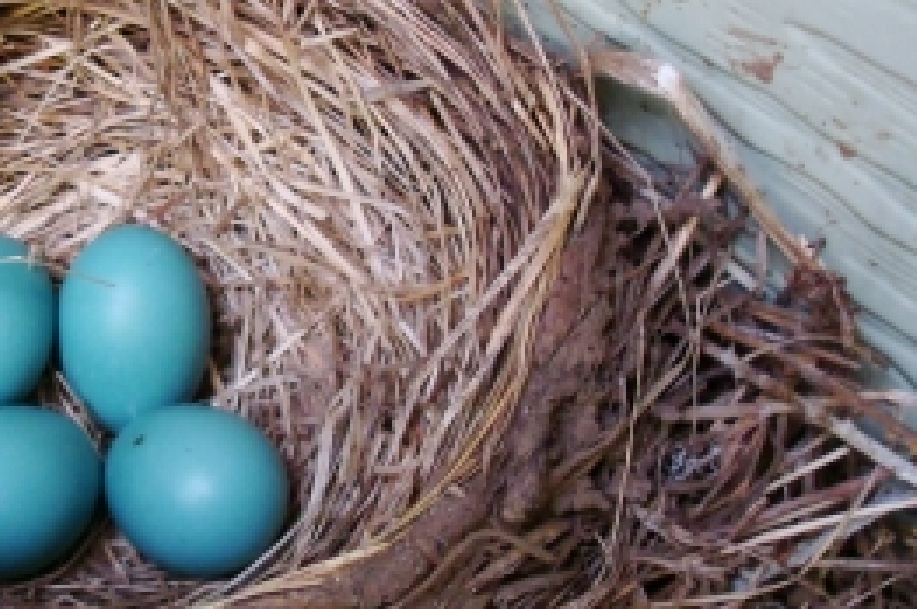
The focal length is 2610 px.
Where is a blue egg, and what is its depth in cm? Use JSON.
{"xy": [134, 327], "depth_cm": 35.5}
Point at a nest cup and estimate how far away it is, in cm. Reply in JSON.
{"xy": [61, 127], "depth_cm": 38.3}
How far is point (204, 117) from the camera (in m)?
0.371
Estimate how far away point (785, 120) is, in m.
0.329
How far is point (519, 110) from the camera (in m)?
0.336
